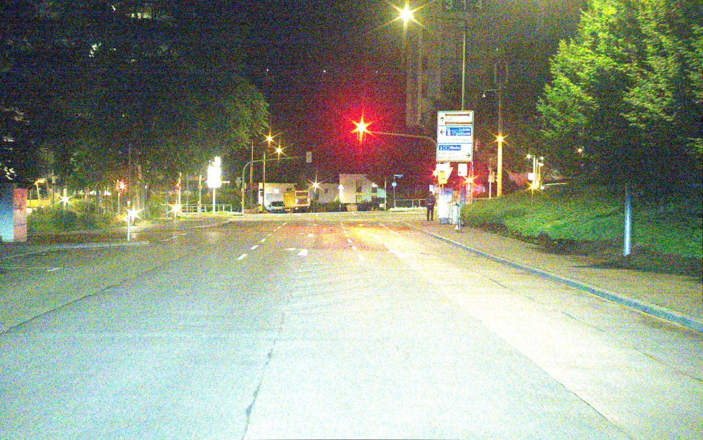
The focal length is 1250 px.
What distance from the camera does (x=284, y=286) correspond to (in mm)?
20225

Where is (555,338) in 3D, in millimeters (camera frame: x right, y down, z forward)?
(2276, 1340, 13802)

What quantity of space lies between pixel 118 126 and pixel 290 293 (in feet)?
131

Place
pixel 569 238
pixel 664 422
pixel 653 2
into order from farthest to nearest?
pixel 569 238 > pixel 653 2 > pixel 664 422

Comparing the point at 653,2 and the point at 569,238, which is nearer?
the point at 653,2

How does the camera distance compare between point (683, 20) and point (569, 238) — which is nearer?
point (683, 20)

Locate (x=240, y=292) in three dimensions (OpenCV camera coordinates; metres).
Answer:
(-1.67, 1.18, 19.30)

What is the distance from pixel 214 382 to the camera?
10.1 meters

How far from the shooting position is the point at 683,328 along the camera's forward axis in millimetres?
15381

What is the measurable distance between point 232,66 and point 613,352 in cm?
5235

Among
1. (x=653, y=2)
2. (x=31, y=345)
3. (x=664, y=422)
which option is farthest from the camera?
(x=653, y=2)

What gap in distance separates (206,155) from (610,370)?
50.9 m

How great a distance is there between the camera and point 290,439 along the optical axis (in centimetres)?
786

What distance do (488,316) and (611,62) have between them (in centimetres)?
1282

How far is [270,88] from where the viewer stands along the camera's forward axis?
209 feet

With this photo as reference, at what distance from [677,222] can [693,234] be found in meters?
2.48

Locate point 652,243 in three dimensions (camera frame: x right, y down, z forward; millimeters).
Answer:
(7527, 681, 31136)

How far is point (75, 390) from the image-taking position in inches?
374

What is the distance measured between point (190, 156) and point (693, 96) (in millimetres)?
38349

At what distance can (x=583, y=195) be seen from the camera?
47.3 meters

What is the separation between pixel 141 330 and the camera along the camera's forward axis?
45.0 ft

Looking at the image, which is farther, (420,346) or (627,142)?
(627,142)

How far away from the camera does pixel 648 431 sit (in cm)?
827
